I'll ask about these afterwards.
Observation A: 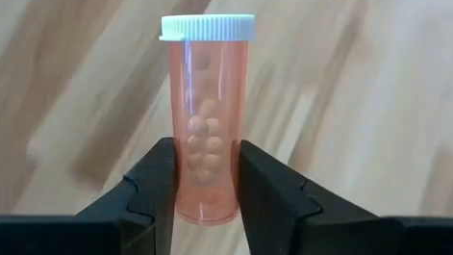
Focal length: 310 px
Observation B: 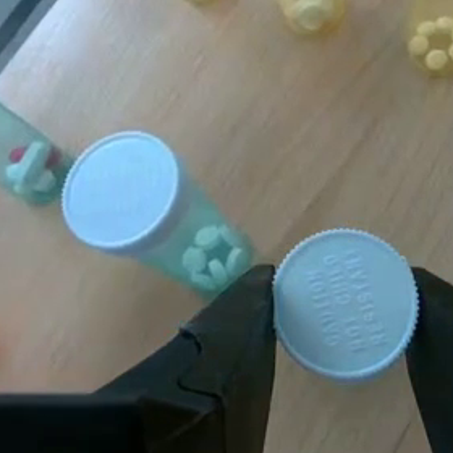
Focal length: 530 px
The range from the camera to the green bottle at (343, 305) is 9 centimeters.
